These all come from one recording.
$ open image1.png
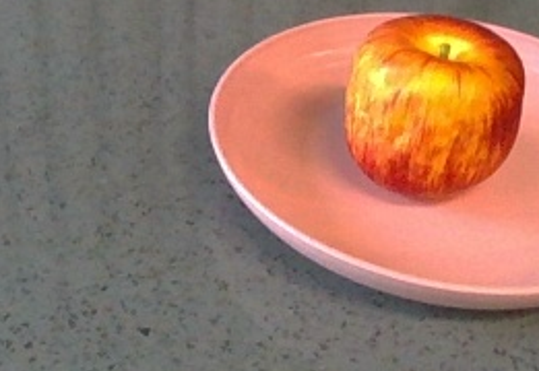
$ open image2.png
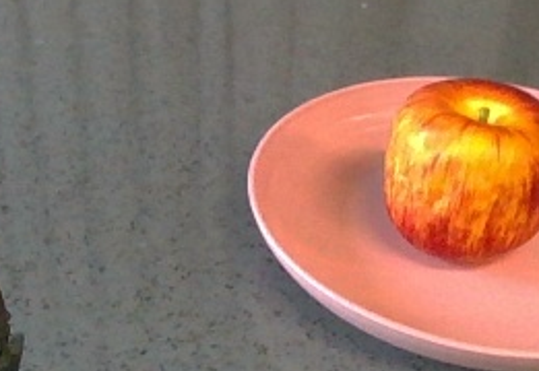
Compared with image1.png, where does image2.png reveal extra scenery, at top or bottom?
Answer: Top
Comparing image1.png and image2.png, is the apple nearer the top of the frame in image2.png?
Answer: No
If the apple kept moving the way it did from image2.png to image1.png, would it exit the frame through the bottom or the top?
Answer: The top
